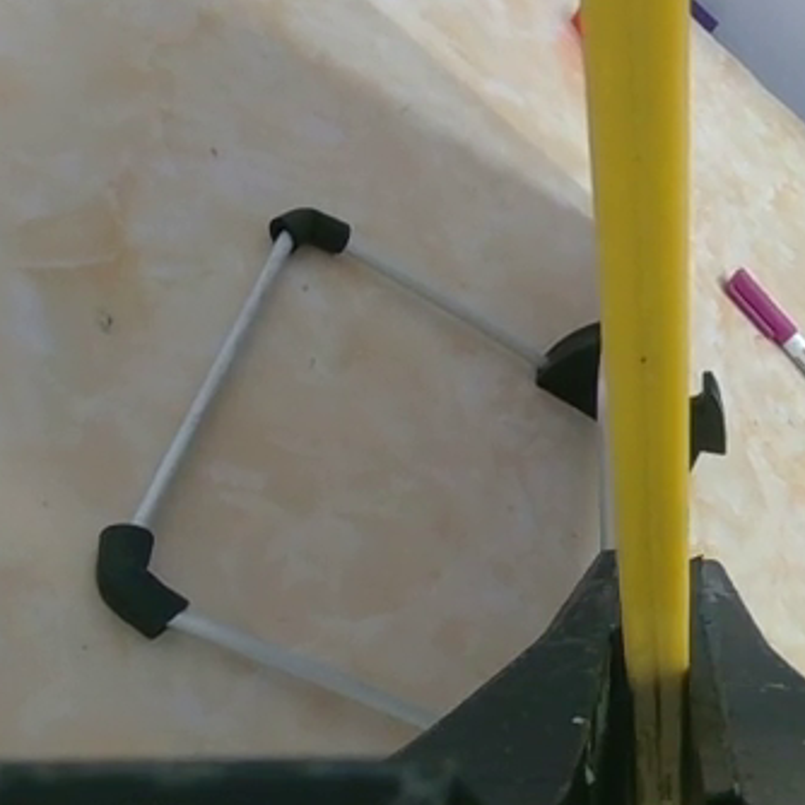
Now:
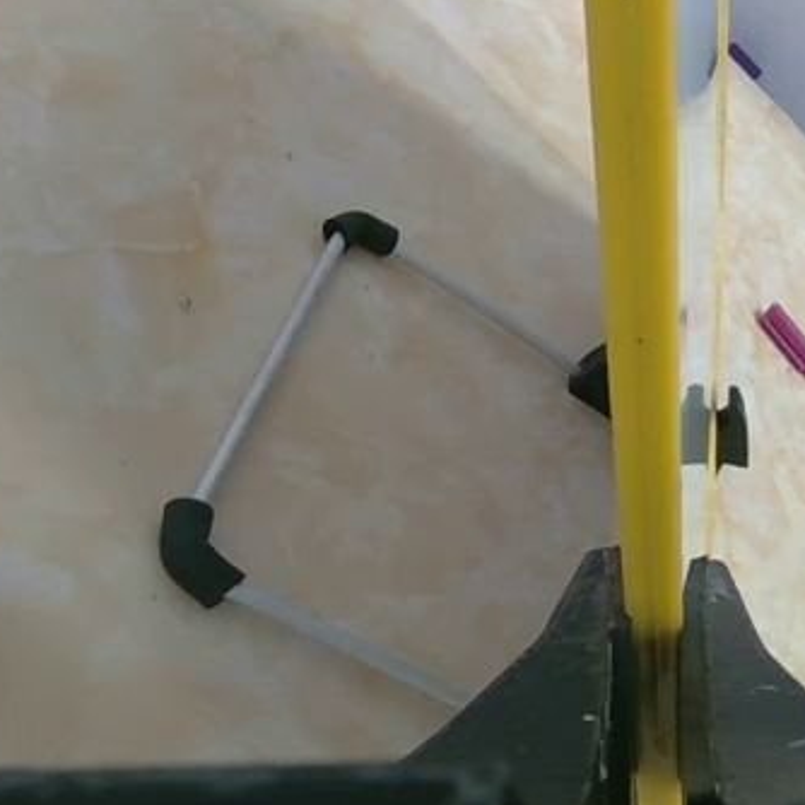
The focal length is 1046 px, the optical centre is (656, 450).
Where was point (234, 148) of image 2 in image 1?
[153, 147]
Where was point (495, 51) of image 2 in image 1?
[433, 21]
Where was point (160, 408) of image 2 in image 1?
[83, 438]
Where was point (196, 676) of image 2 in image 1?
[137, 726]
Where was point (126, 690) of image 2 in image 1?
[60, 749]
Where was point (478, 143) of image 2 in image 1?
[419, 122]
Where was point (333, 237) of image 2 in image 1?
[280, 237]
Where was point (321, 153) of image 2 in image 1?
[249, 145]
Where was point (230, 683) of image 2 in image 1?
[174, 730]
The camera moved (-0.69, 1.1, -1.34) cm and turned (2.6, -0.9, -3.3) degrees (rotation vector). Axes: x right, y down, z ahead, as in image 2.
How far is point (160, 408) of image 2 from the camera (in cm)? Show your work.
Same point in image 1: (83, 438)
Lens distortion: small
With the camera's turn undone = (83, 438) rotated by (-2.6, 0.9, 3.3) degrees = (105, 453)
Parallax in x = 105 - 160 = -55 px
Pixels from centre = 105 - 656 = -551 px
Depth = (focal length * move right - pixels from centre * move ahead) / parallax = (1046 * (-0.69) - (-551) * (-1.34)) / (-55) = (-721.74 - 738.34) / (-55) = -1460.08 / (-55) = 26.5 cm
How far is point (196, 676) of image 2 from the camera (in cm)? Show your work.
Same point in image 1: (137, 726)
Lens distortion: small
With the camera's turn undone = (137, 726) rotated by (-2.6, 0.9, 3.3) degrees = (135, 745)
Parallax in y = 745 - 676 = 69 px
Pixels from centre = 745 - 450 = 295 px
Depth = (focal length * move down - pixels from centre * move ahead) / parallax = (1046 * 1.1 - 295 * (-1.34)) / 69 = (1150.6 - (-395.3)) / 69 = 1545.9 / 69 = 22.4 cm
